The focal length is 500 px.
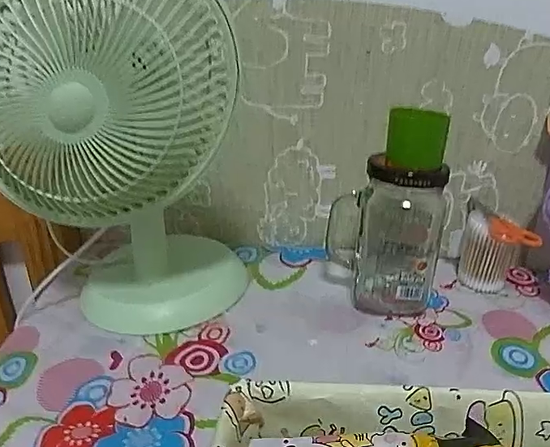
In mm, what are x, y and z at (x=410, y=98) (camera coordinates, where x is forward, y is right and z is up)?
(517, 137, 140)

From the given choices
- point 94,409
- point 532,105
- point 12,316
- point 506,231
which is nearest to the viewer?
point 94,409

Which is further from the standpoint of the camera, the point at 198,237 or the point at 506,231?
the point at 198,237

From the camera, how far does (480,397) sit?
0.688ft

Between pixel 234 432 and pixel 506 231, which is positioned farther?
pixel 506 231

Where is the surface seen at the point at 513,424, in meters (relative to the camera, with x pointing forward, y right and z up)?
(0.209, 0.116, -0.096)

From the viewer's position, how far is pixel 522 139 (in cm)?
51.3

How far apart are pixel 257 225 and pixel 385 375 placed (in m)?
0.270

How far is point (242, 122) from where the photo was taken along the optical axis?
55.0 centimetres

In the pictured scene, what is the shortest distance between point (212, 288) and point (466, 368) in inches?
9.58

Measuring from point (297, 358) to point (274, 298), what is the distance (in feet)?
0.321

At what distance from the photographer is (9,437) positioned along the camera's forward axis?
31.6 centimetres

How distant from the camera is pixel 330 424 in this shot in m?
0.219

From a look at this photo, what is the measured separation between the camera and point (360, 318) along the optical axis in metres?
0.448

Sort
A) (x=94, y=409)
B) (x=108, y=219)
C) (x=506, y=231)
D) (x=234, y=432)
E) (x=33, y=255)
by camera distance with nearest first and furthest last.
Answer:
(x=234, y=432) < (x=94, y=409) < (x=108, y=219) < (x=506, y=231) < (x=33, y=255)

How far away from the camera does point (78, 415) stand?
0.339 meters

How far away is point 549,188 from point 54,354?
54.8 cm

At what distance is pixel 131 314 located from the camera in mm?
438

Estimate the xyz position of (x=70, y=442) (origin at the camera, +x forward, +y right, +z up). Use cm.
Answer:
(31.0, -15.3, -14.1)

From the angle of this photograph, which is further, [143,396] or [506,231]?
[506,231]

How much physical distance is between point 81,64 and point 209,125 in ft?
0.337

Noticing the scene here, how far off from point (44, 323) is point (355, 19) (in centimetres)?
42.8

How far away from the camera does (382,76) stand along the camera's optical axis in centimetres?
51.2
